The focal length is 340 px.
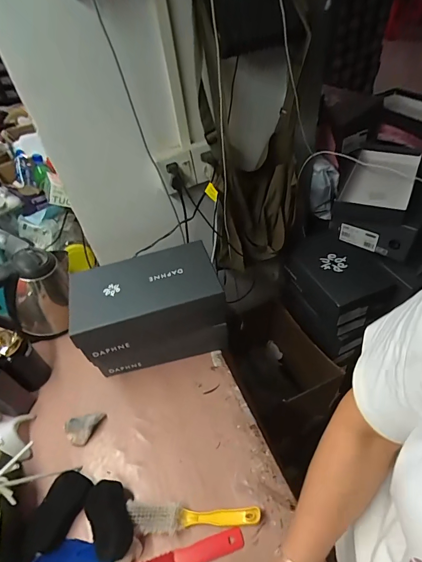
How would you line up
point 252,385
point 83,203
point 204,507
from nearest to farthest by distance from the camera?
point 204,507, point 83,203, point 252,385

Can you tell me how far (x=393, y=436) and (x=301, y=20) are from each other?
70.7 cm

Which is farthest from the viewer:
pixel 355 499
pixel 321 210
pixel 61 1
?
pixel 321 210

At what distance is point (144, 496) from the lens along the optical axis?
1.894 feet

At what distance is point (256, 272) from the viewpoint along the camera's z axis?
116.7cm

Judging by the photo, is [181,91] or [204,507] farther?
[181,91]

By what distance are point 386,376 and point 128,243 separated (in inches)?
29.25

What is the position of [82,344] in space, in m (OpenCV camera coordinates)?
(-0.243, 0.125, 0.649)

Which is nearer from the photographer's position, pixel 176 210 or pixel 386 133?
pixel 176 210

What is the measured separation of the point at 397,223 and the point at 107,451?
0.81m

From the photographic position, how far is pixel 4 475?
535 mm

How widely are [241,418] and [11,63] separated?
0.75 m

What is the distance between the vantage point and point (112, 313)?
2.132 feet

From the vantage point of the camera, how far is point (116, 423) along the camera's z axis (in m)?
0.68

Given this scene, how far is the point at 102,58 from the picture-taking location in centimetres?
65.1

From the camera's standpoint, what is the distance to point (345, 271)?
0.97 metres

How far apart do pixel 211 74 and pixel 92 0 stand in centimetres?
21.2

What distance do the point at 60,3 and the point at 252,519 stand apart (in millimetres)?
878

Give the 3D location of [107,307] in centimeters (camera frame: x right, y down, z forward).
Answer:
(-19.9, 5.7, 66.5)

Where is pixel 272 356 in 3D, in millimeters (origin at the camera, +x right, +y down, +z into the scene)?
(260, 323, 1374)

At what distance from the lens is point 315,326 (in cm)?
118.9

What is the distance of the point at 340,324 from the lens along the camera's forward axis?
93.3 cm

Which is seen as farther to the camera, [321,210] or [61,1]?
[321,210]
